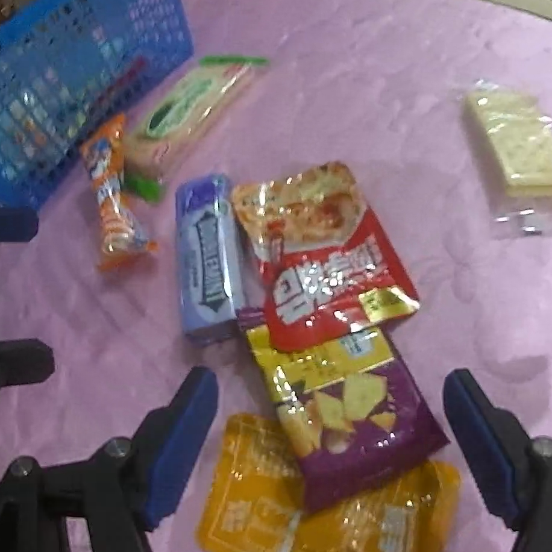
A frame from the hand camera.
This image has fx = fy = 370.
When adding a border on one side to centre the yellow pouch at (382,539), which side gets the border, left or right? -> right
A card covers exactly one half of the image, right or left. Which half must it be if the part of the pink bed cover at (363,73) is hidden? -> right
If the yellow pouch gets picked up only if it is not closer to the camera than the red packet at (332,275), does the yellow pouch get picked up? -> no
